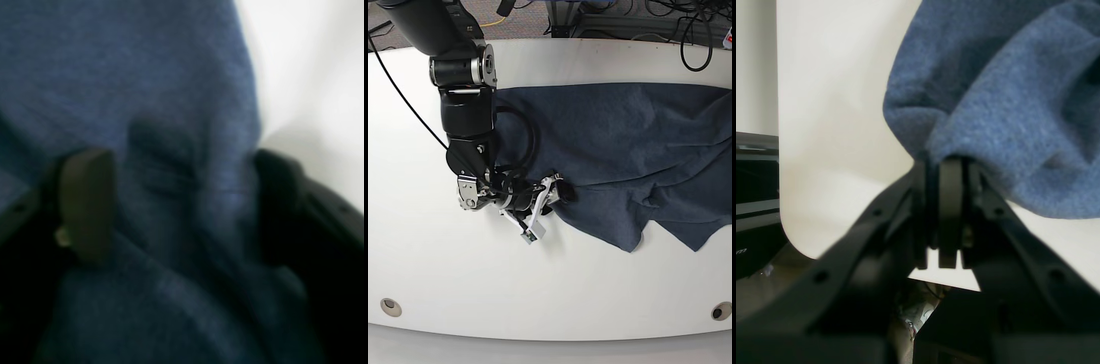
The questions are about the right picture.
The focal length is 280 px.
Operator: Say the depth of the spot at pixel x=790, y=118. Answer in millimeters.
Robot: I'd estimate 304 mm.
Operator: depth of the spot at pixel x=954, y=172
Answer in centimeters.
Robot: About 9.6 cm from the camera.
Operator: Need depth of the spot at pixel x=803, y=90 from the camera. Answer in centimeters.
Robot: Its depth is about 29.8 cm.
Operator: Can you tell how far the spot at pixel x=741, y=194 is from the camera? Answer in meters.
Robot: Roughly 0.899 m from the viewpoint.
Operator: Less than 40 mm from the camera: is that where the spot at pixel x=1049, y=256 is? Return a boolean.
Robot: False
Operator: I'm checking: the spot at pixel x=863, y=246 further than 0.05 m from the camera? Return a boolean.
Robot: True
